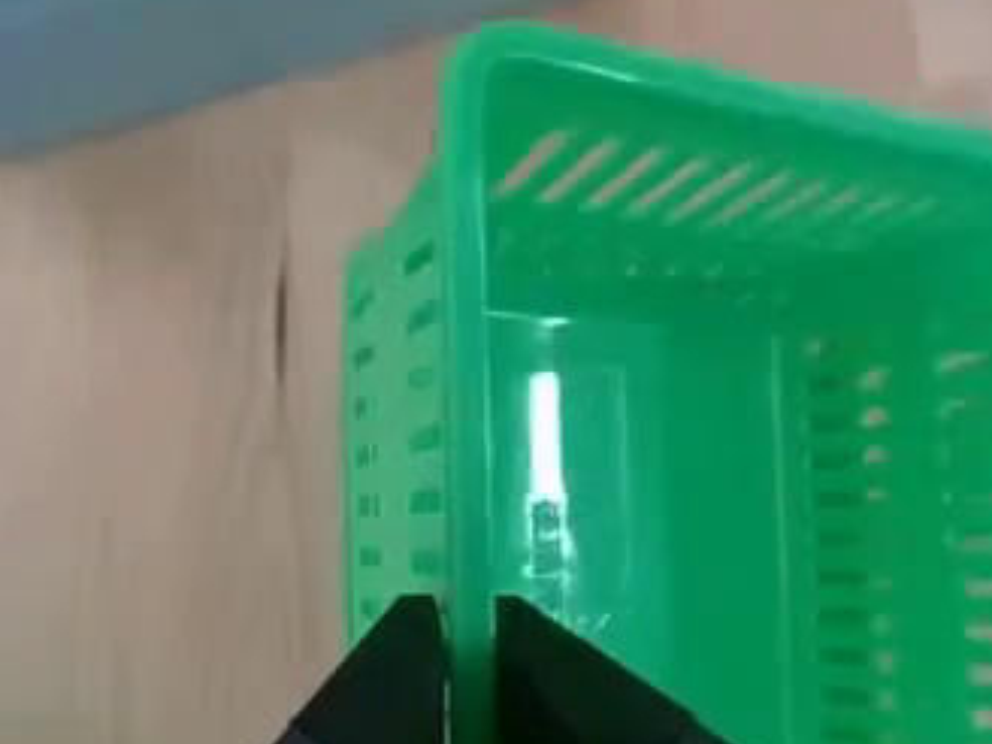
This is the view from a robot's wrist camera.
<question>Relative to my gripper, is the green basket at 742,418 on the left or the right?</question>
<answer>right</answer>
